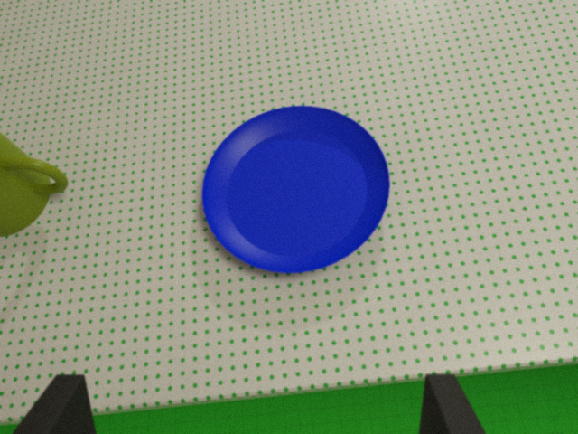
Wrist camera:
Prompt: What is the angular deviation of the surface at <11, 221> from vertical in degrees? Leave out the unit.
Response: 0

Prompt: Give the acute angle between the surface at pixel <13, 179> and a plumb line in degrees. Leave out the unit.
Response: 0

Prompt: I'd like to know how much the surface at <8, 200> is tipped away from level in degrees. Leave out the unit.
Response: 90

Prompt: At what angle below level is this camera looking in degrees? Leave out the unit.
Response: 65

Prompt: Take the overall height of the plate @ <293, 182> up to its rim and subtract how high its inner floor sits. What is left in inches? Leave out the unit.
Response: 0.5

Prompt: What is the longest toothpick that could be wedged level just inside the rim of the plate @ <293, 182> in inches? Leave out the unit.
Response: 6.2

